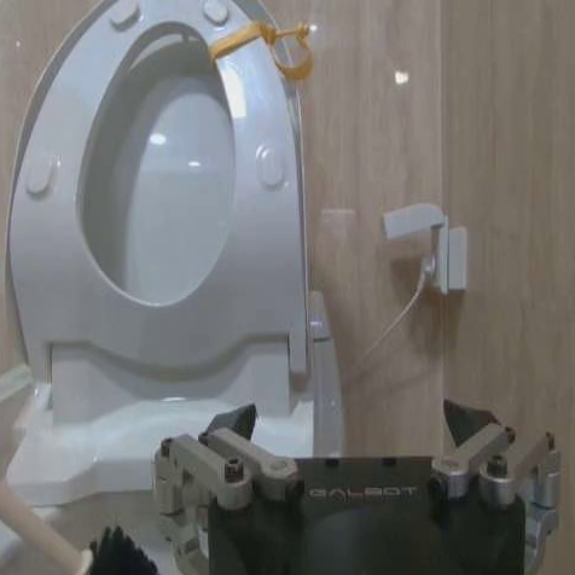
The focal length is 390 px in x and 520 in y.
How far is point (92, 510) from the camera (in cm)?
48.8
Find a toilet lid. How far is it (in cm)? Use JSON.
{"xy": [162, 277], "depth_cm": 54.4}
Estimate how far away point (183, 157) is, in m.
0.57
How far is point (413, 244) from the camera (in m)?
0.85
